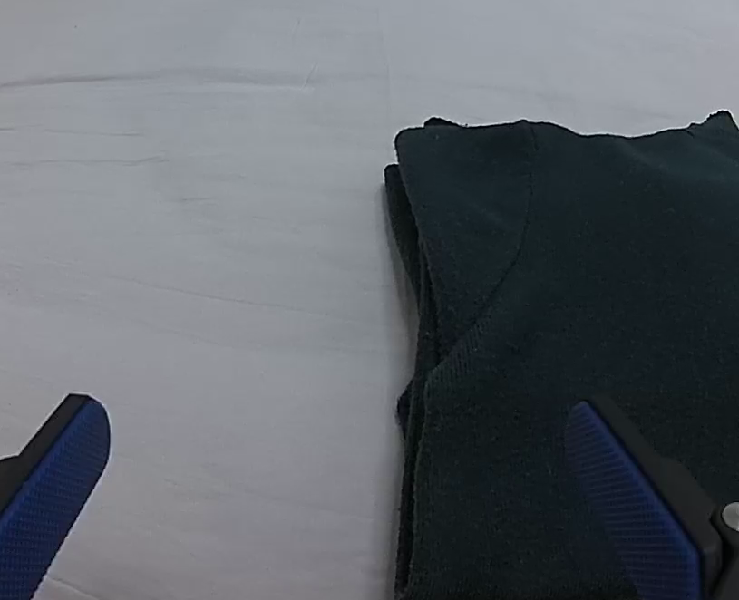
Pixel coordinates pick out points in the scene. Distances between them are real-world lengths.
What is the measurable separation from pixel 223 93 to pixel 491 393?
26.3 cm

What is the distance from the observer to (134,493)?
0.638 ft

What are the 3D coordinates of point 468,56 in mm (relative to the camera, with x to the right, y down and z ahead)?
(77, -180, 382)

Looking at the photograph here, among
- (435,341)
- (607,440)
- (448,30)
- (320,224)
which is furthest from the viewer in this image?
(448,30)

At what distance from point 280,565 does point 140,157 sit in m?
0.244

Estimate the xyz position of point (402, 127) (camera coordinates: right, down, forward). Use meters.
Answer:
(0.021, -0.105, 0.328)

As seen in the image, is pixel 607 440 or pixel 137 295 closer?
pixel 607 440

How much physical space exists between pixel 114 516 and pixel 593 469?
0.172 m

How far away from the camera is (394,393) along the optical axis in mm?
227

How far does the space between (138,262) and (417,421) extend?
0.156 metres

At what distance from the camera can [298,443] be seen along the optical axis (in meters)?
0.212

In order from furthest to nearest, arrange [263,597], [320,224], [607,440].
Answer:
[320,224] > [263,597] > [607,440]

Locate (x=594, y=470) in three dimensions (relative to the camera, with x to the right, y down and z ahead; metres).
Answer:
(0.047, 0.037, 0.106)

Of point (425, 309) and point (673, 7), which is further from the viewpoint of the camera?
point (673, 7)

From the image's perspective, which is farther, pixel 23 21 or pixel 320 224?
pixel 23 21

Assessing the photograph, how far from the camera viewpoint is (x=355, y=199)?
290mm

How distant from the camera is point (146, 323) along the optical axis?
0.240 m

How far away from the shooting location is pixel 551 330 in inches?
9.30

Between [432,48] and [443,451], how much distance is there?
1.010 ft

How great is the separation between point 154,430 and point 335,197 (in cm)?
15.2

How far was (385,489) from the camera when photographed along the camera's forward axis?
0.203 meters

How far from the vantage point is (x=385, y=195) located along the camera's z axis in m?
0.293

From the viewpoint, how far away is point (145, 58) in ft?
1.233
